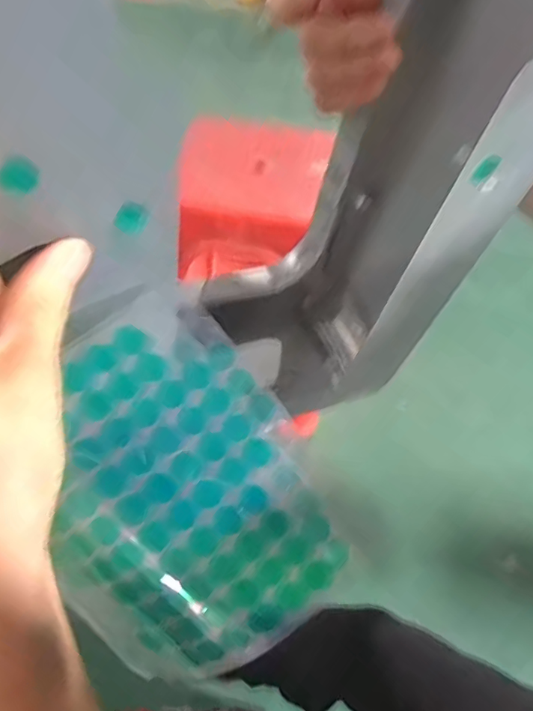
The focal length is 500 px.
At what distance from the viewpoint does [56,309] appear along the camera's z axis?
0.173m

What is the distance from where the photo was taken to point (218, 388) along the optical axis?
0.198 metres

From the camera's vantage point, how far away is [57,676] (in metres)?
0.143

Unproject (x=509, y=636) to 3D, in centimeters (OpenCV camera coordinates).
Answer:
(42.7, 49.6, 82.1)

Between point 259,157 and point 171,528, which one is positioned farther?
point 259,157

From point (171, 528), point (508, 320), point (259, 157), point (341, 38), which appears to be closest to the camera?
point (171, 528)

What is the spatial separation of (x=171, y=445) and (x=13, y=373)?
0.199 feet

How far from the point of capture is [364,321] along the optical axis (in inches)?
16.95

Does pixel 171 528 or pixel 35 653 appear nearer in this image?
pixel 35 653

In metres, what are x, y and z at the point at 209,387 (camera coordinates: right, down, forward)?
(-0.023, 0.014, 0.197)

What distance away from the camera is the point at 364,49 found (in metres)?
0.312

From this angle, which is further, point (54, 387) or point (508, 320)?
point (508, 320)

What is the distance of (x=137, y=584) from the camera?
17.5 centimetres

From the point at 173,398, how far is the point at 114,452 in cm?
3.1

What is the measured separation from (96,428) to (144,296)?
0.198 ft

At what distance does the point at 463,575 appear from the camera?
0.890 m

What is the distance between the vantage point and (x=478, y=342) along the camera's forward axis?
1.233 meters

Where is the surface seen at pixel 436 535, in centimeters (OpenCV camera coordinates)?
(32.5, 35.2, 93.1)

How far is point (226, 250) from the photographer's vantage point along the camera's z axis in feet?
2.752

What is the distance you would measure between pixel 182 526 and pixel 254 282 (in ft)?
0.988

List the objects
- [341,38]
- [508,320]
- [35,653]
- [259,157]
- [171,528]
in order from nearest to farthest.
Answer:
1. [35,653]
2. [171,528]
3. [341,38]
4. [259,157]
5. [508,320]

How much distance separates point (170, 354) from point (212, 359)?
0.017 meters

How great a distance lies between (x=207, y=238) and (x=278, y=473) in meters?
0.693
